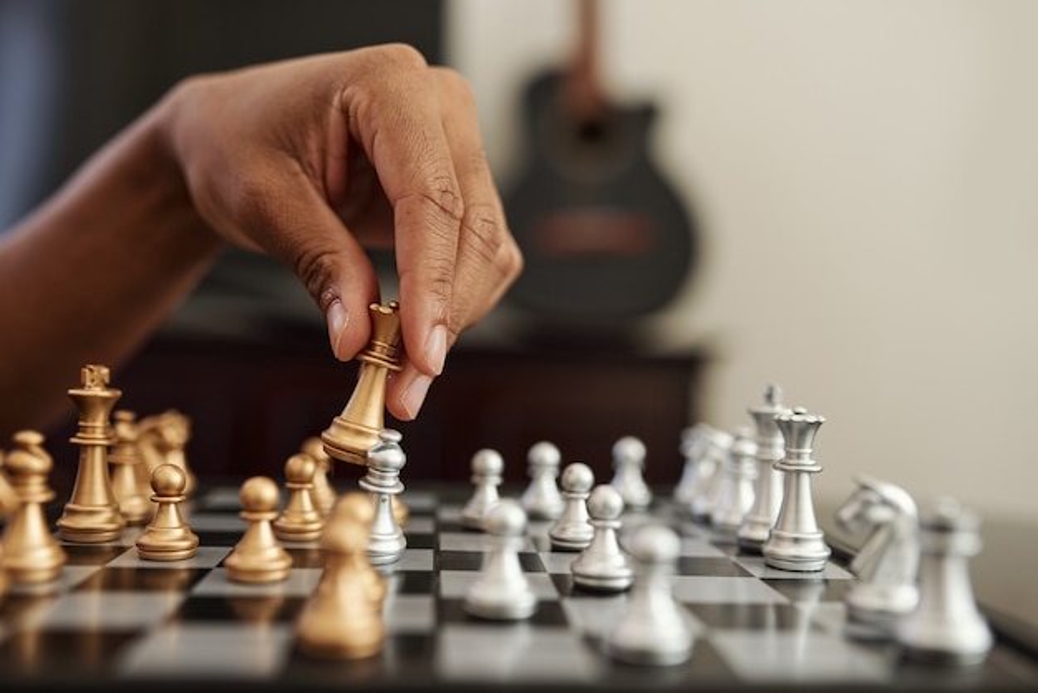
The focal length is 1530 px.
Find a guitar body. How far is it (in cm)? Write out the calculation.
Location: (596, 214)
Endpoints: (559, 75), (622, 327)
Span in pixels = √((622 − 559)² + (327 − 75)²) = 260 px
Actual span ≈ 48.0 cm
Distance from the camera = focal length × actual span / span in pixels = 1530 × 48.0 / 260 = 282.5 cm
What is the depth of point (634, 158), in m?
2.80
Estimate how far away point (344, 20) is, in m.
2.90
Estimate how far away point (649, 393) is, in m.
2.51
